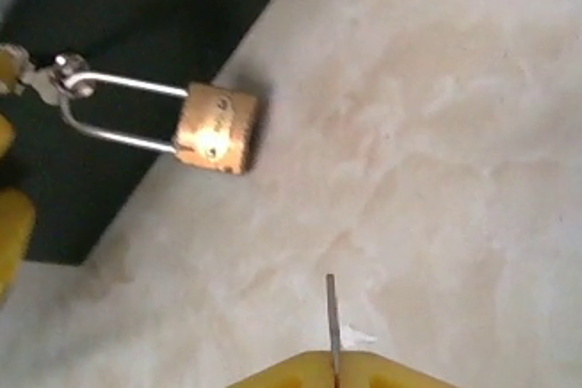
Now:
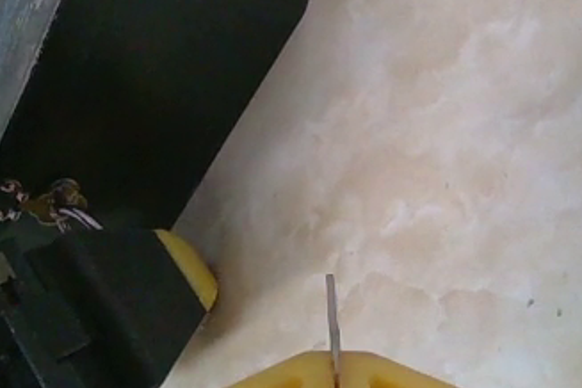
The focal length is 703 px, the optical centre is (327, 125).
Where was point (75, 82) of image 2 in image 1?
out of view
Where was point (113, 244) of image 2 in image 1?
moved
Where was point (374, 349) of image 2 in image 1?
[409, 233]
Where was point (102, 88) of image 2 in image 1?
out of view
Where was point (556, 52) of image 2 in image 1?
out of view
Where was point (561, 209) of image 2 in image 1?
out of view
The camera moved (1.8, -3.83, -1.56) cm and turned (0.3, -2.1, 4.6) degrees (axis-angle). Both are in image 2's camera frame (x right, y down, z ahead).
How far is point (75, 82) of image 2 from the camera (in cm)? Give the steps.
Match in image 1: out of view, so can't triangulate
Depth ≈ 24.3 cm
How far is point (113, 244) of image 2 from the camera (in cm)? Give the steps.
Match in image 1: it moved, so can't triangulate
Depth ≈ 23.5 cm
